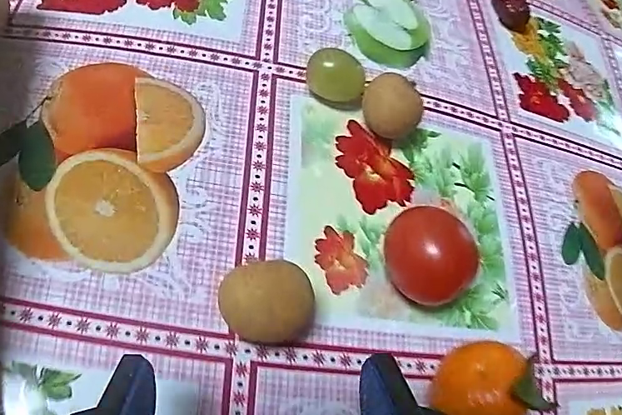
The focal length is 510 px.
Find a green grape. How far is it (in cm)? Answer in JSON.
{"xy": [336, 75], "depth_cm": 20.1}
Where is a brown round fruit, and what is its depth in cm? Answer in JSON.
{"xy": [267, 300], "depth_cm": 14.9}
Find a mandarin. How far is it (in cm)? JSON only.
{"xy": [482, 387], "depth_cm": 13.9}
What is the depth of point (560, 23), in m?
0.288
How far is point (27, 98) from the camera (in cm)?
18.3
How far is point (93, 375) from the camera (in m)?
0.146
